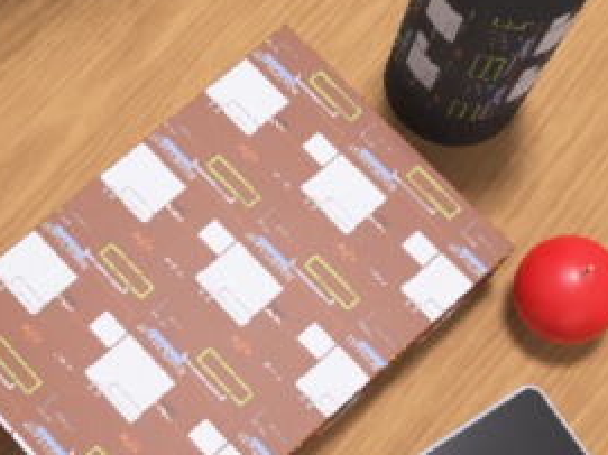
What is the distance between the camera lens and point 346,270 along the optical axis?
70.5cm

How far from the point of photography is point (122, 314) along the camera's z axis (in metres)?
0.682

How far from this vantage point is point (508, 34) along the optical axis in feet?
2.182

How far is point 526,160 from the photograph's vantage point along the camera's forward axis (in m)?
0.800

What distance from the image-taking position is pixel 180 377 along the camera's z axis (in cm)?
67.3

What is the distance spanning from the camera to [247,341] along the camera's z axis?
2.246ft

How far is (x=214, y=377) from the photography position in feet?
2.216

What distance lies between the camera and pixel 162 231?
0.701m

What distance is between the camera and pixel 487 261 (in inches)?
28.20
